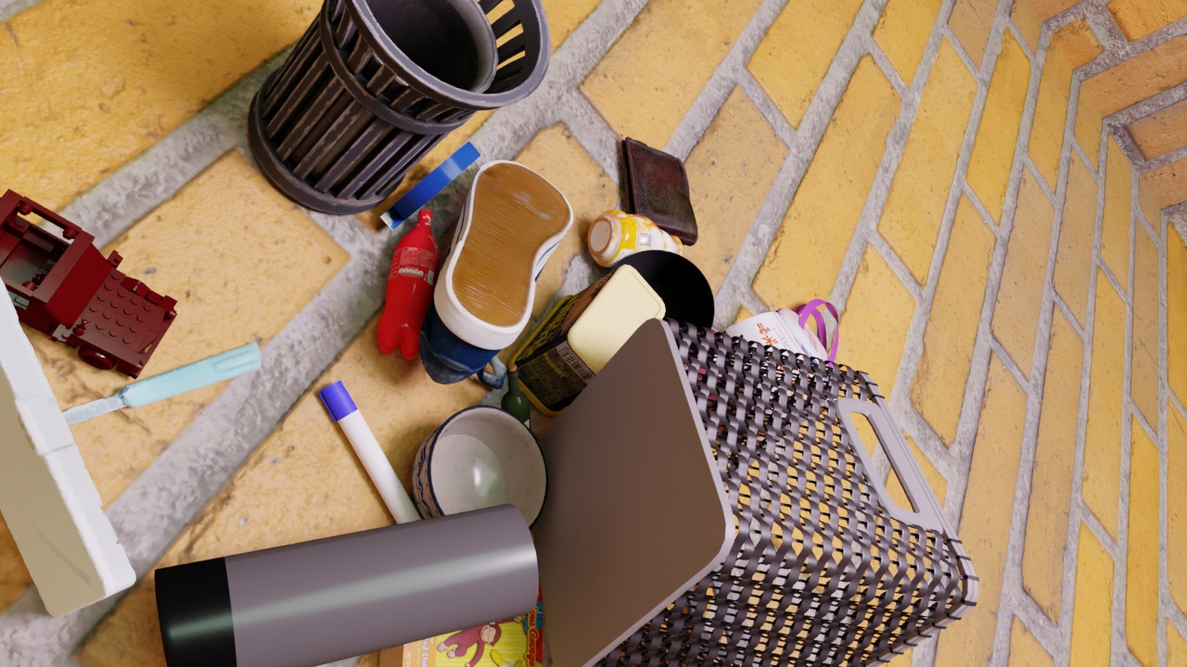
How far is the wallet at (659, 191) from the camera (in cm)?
100.9
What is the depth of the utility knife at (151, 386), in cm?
60.1
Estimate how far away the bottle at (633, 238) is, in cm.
93.2
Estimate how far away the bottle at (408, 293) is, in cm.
74.9
